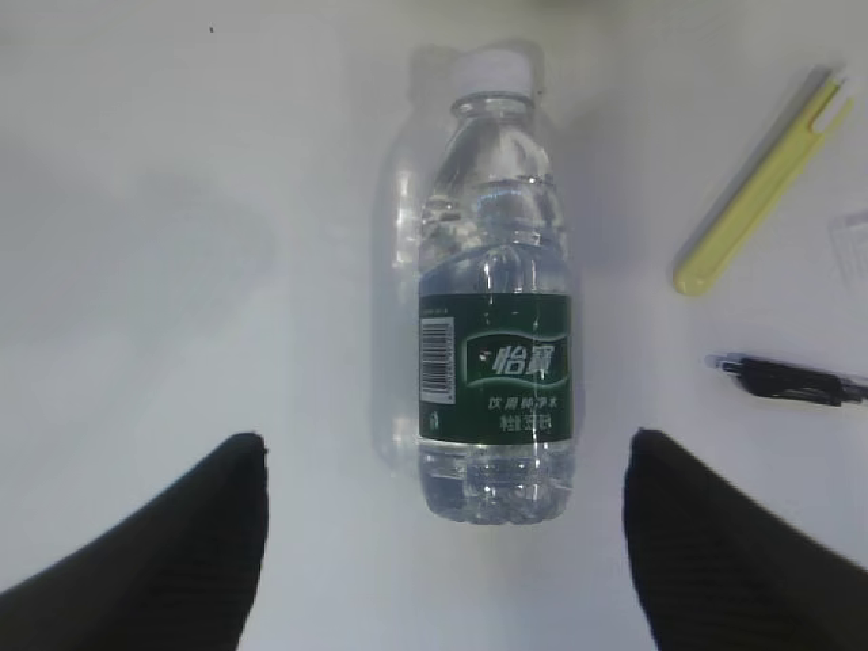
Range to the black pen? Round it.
As far as I can tell, the black pen is 30 centimetres from the camera.
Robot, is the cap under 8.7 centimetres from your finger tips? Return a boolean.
False
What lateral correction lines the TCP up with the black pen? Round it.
The left/right gap between the gripper fingers and the black pen measures 14 centimetres right.
